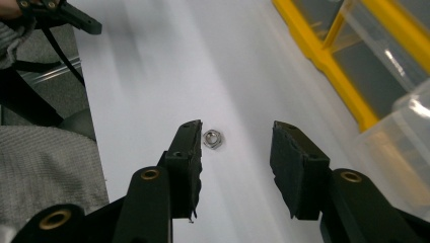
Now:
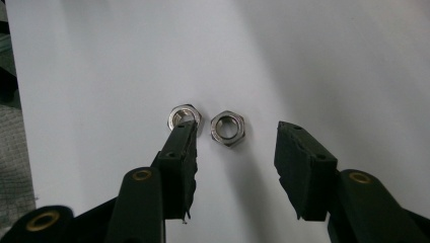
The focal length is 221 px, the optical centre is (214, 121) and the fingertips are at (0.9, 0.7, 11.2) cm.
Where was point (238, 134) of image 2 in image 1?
[217, 141]
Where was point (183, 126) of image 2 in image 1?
[188, 125]
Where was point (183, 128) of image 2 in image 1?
[188, 127]
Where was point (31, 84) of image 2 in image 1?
[99, 112]
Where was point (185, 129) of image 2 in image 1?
[190, 128]
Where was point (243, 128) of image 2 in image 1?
[220, 138]
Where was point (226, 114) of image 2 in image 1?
[210, 131]
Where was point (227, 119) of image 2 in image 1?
[211, 134]
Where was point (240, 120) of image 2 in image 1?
[218, 134]
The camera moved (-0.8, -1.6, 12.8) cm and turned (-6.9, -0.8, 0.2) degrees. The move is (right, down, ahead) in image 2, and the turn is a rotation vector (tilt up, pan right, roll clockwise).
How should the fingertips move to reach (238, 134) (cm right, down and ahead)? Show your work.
Match in image 1: (217, 141)
Lens distortion: small
Corrected for the turn = (217, 141) rotated by (6.9, 0.8, -0.2) degrees = (220, 114)
Disparity in y = 114 - 134 = -20 px
Pixels from centre = 114 - 121 = -7 px
Depth = (focal length * move down - pixels from centre * move ahead) / disparity = (221 * (-1.6) - (-7) * 12.8) / (-20) = (-353.6 - (-89.6)) / (-20) = -264 / (-20) = 13.2 cm
Right of the camera = (x - centre x) * depth / focal length = (238 - 214) * 13.2 / 221 = 1.4 cm
Down from the camera = (y - centre y) * depth / focal length = (134 - 121) * 13.2 / 221 = 0.8 cm
From the fingertips = (right, down, depth) - fingertips = (1.4, 0.8, 13.2) - (0.9, 0.7, 11.2) = (0.5, 0.1, 2.0) cm
Between the fingers? no
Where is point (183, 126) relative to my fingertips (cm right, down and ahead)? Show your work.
Match in image 1: (188, 125)
Lens distortion: too large to triangulate
Depth ~ 10.1 cm
Right of the camera = (x - centre x) * depth / focal length = (183 - 214) * 10.1 / 221 = -1.4 cm
Down from the camera = (y - centre y) * depth / focal length = (126 - 121) * 10.1 / 221 = 0.2 cm
From the fingertips = (right, down, depth) - fingertips = (-1.4, 0.2, 10.1) - (0.9, 0.7, 11.2) = (-2.3, -0.5, -1.1) cm
Between the fingers? maybe
